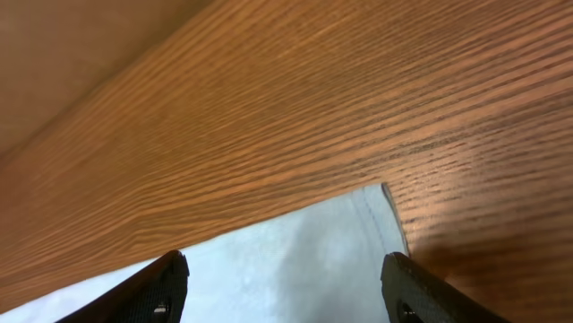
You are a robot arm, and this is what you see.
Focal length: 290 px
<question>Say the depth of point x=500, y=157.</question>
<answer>around 11.8 centimeters</answer>
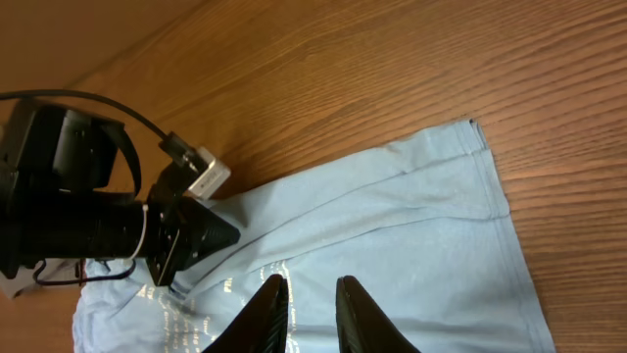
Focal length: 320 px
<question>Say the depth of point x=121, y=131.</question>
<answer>around 26.6 centimeters</answer>
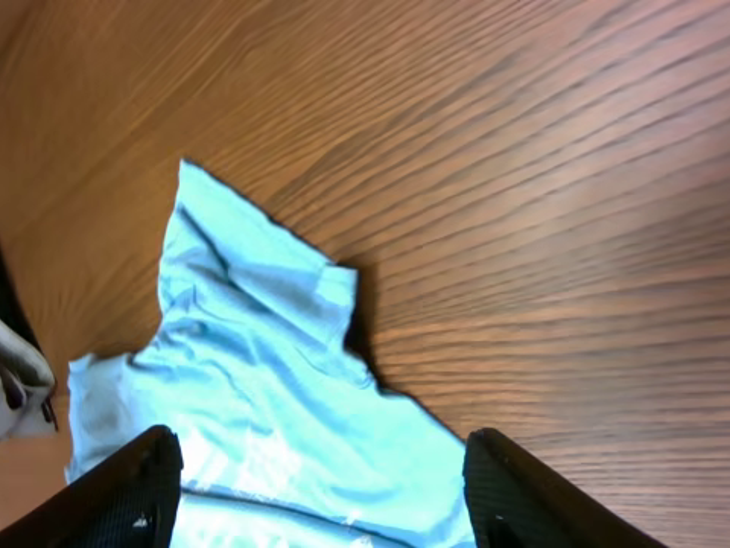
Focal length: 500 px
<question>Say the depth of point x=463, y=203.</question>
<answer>around 27.1 centimeters</answer>
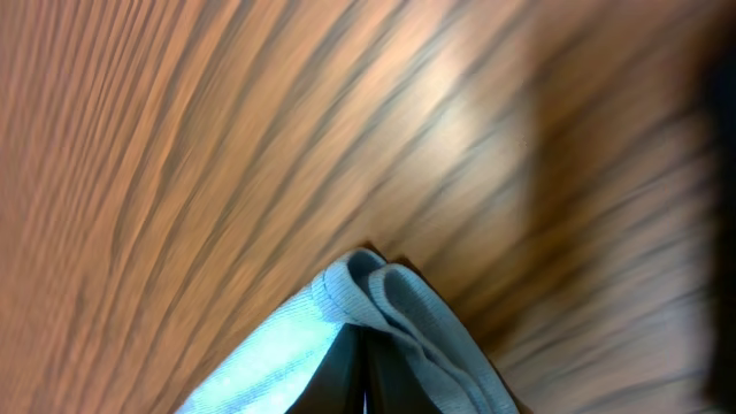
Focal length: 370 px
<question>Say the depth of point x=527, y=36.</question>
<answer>around 6.8 centimeters</answer>
